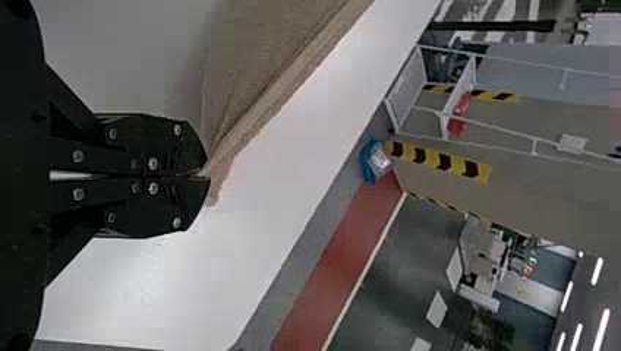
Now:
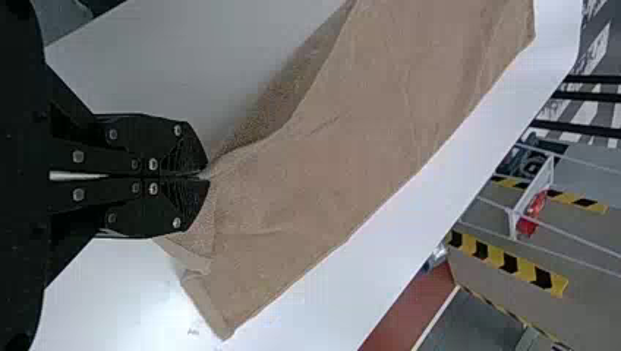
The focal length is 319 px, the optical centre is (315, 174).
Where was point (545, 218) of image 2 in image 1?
[470, 115]
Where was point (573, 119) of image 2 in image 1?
[496, 17]
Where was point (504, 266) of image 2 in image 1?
[440, 166]
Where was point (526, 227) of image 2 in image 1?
[455, 126]
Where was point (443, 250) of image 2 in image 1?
[386, 161]
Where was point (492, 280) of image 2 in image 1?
[431, 179]
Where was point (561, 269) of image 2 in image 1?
[485, 158]
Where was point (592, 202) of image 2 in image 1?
[508, 95]
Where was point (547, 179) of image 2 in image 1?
[470, 79]
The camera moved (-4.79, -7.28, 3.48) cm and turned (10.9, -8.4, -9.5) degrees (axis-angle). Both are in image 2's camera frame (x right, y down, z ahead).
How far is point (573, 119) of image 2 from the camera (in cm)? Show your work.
In image 1: (496, 17)
Lens distortion: small
Corrected for the turn = (496, 17) rotated by (-10.9, 8.4, 9.5) degrees = (569, 111)
Disparity in y = 111 − 119 = -8 px, too small to triangulate
Depth ≈ 360.0 cm
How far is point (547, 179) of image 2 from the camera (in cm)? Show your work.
In image 1: (470, 79)
Lens distortion: small
Corrected for the turn = (470, 79) rotated by (-10.9, 8.4, 9.5) degrees = (536, 169)
Disparity in x = 536 − 547 = -11 px
Pixels from centre = 536 − 315 = 221 px
Depth = (focal length × move right − pixels from centre × move ahead) ÷ disparity = (319 × (-4.79) − 221 × 3.48) ÷ (-11) = (-1528.01 − 769.08) ÷ (-11) = -2297.09 ÷ (-11) = 208.8 cm
